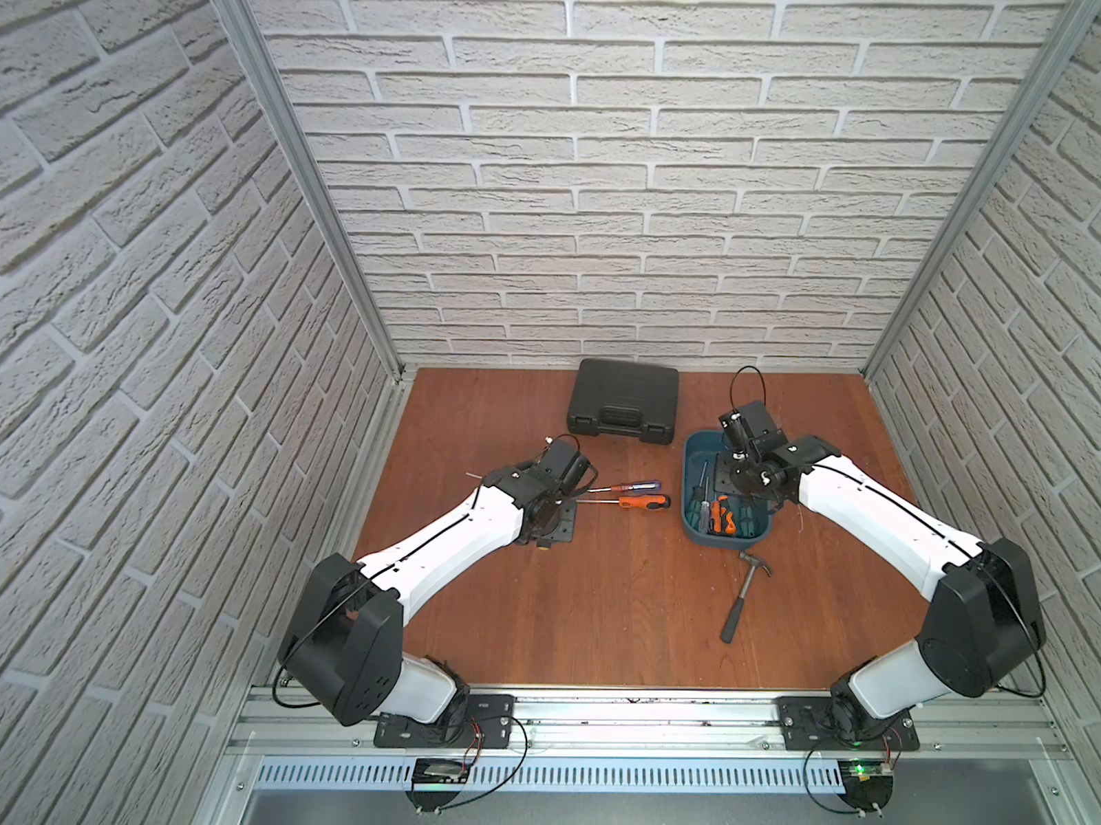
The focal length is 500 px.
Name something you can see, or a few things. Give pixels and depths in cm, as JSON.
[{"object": "claw hammer black handle", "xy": [729, 630], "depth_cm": 84.4}, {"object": "black plastic tool case", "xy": [598, 384], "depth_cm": 116.4}]
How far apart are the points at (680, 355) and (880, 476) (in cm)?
52.2
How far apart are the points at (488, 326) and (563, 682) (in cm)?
77.2
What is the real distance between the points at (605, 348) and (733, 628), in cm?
68.8
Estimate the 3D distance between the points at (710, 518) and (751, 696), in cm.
30.2
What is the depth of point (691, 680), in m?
0.802
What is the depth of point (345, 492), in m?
1.057
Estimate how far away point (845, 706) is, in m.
0.663
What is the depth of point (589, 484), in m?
0.736
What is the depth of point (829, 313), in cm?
114.7
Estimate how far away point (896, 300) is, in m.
1.113
